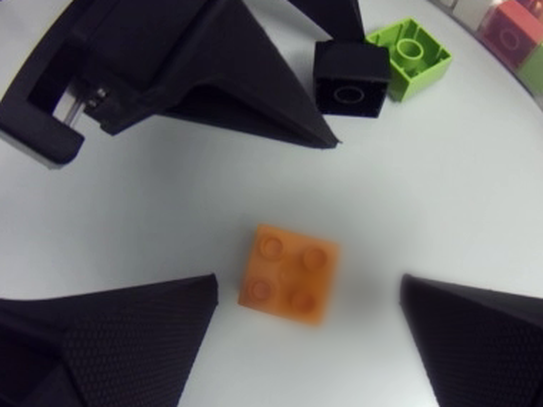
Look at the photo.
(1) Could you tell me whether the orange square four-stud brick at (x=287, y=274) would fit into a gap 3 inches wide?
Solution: yes
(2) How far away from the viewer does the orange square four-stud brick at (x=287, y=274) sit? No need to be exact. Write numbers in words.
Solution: four inches
